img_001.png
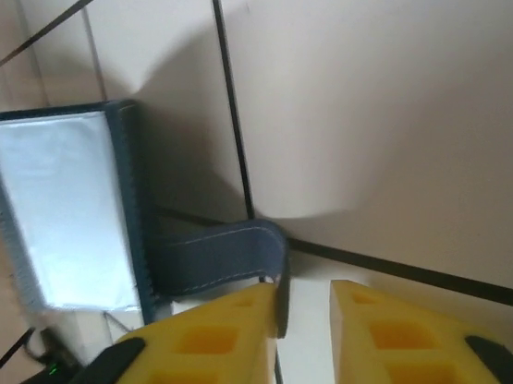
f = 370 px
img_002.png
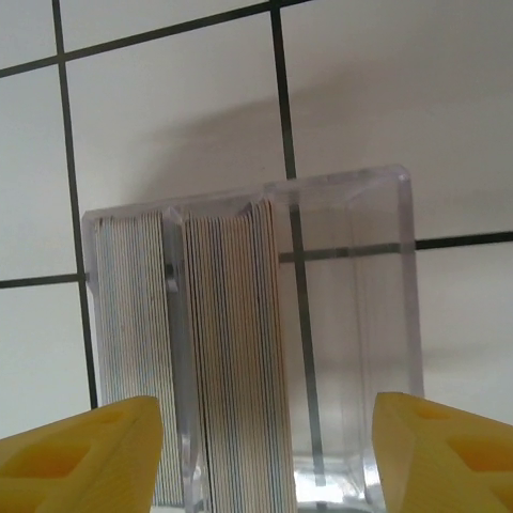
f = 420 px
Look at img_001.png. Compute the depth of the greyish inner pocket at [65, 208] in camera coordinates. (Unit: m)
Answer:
0.160 m
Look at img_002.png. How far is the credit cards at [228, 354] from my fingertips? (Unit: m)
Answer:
0.019 m
